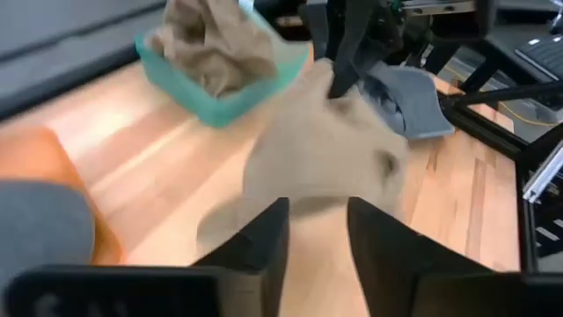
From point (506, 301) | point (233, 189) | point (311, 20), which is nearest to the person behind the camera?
point (506, 301)

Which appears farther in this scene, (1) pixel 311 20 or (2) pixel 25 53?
(2) pixel 25 53

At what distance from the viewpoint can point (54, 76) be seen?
0.418 metres

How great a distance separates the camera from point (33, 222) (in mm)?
260

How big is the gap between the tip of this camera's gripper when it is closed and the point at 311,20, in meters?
0.183

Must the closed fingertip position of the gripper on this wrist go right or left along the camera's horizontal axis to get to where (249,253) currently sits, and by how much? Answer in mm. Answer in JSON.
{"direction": "left", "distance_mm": 18}

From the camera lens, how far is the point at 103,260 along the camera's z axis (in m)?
0.297

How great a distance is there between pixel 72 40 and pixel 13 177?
1.858 m

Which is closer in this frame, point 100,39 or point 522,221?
point 522,221

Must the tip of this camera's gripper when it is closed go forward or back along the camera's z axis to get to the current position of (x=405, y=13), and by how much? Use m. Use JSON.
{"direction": "forward", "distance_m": 0.103}

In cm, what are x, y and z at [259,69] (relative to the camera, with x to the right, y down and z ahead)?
(-3.7, -13.8, 42.4)

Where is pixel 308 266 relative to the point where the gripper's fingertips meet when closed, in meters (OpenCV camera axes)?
(0.021, 0.114, 0.256)

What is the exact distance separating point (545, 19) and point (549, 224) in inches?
36.32

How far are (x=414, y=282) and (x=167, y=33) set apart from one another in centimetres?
43.5

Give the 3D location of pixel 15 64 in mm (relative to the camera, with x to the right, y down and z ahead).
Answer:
(-1397, -506, 1469)

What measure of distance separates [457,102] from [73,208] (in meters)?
0.720

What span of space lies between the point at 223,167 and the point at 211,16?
0.215 metres

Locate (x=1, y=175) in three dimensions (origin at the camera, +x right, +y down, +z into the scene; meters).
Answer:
(-0.298, 0.014, 0.297)

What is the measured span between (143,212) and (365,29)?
31.2cm

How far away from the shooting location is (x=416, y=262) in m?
0.061

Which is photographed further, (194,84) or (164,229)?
(194,84)

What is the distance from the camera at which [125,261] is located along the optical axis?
308 millimetres

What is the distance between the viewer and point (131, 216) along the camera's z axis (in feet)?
1.111

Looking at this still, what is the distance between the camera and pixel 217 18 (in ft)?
1.277

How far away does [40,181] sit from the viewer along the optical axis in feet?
0.973

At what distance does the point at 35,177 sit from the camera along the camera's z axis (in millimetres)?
306

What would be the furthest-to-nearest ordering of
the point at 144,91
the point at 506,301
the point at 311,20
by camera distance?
the point at 144,91, the point at 311,20, the point at 506,301
